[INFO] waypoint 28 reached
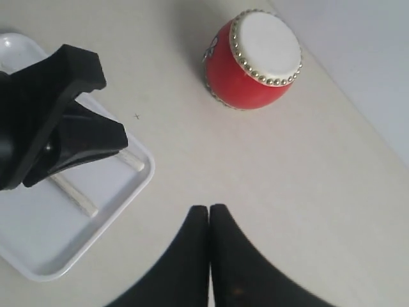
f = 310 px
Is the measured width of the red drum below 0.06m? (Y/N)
N
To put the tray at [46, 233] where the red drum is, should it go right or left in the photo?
right
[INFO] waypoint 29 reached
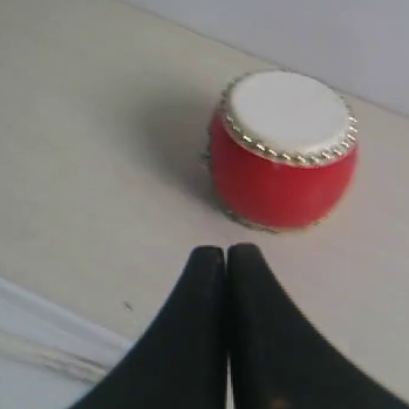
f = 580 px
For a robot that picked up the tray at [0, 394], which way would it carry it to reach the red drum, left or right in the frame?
right
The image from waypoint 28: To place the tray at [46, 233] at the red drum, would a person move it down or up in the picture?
up
